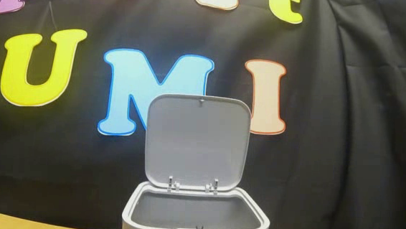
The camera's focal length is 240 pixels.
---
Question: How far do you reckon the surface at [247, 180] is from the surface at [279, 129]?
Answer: approx. 230 millimetres

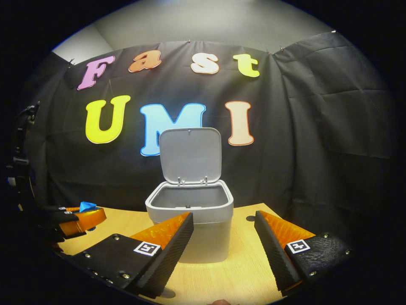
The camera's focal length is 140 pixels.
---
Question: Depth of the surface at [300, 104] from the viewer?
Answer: approx. 667 millimetres

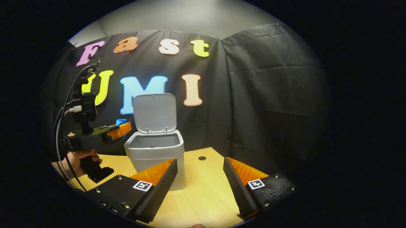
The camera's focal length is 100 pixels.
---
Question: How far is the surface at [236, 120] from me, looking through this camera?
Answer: approx. 891 millimetres

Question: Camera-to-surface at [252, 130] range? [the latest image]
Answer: approx. 787 millimetres

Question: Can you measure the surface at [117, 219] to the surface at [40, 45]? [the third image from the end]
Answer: approx. 688 millimetres

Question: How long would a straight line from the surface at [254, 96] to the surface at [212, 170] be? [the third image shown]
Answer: approx. 711 millimetres

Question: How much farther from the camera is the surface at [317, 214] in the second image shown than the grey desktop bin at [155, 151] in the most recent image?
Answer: 283 millimetres

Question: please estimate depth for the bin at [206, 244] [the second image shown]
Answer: approx. 251 millimetres

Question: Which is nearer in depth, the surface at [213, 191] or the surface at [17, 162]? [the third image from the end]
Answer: the surface at [213, 191]

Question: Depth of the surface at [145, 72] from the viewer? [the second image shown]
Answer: approx. 630 millimetres

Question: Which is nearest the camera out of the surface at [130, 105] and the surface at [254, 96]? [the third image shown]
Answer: the surface at [130, 105]

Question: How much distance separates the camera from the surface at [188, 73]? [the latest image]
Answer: approx. 754 millimetres

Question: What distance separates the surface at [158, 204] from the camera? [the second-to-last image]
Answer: approx. 323 millimetres

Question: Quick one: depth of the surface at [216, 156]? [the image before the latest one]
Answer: approx. 422 millimetres

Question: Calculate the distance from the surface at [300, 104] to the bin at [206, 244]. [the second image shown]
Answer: approx. 976 millimetres

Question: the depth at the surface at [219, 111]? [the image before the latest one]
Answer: approx. 710 millimetres

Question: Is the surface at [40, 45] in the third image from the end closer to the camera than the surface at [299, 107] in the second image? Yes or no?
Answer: yes

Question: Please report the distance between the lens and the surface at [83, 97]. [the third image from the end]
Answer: approx. 608 millimetres

